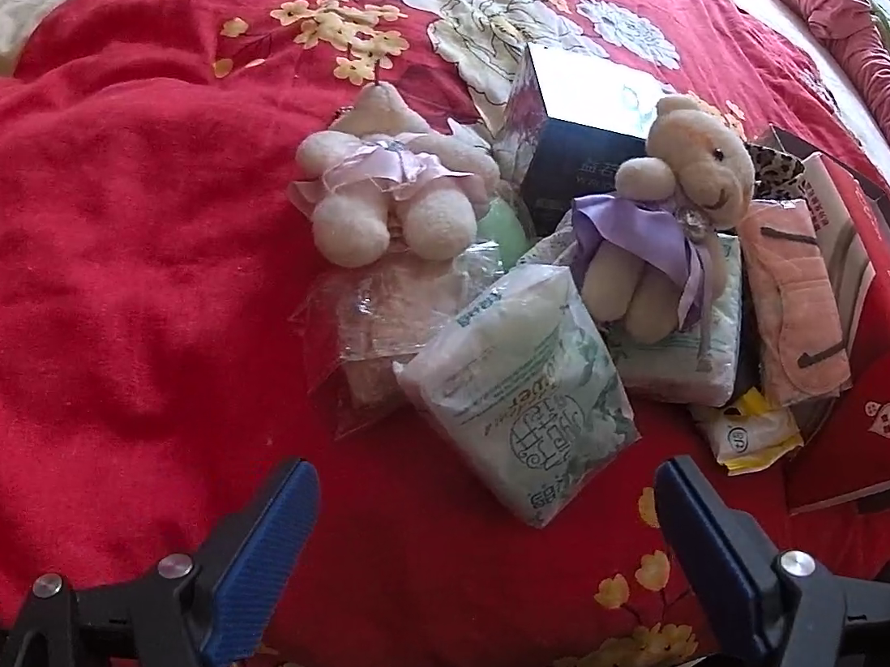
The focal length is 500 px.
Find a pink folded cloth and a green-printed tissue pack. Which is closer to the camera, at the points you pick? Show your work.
Pink folded cloth: pixel (797, 297), depth ≈ 19.2 cm
Green-printed tissue pack: pixel (529, 394), depth ≈ 13.8 cm
Depths: 13.8 < 19.2
Closer to the camera: green-printed tissue pack
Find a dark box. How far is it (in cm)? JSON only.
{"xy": [586, 126], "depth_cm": 18.9}
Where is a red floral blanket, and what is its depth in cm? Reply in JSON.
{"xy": [91, 248], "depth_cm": 14.7}
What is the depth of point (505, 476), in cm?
14.7
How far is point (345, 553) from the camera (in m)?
0.15
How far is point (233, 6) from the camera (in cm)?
22.9
